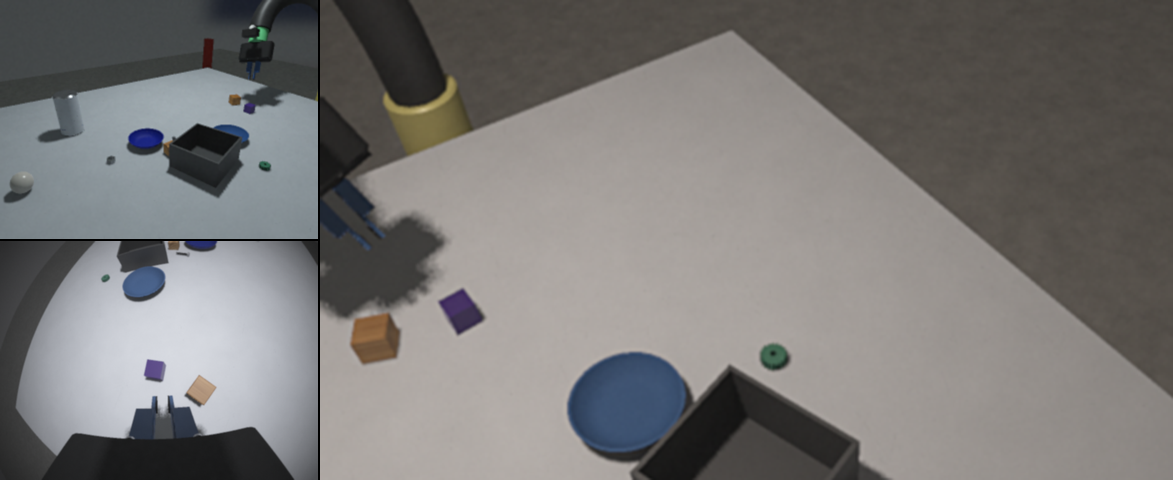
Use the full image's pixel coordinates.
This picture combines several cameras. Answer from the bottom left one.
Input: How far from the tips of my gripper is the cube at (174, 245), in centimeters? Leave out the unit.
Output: 39.8
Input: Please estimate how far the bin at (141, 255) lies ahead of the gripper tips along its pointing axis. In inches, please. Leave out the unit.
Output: 8.3
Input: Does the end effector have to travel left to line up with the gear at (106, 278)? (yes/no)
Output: Yes
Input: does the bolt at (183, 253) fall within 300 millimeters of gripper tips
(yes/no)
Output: No
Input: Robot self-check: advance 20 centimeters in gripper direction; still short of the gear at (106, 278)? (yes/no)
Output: Yes
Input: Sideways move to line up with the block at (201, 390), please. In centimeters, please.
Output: 5.6 to the right
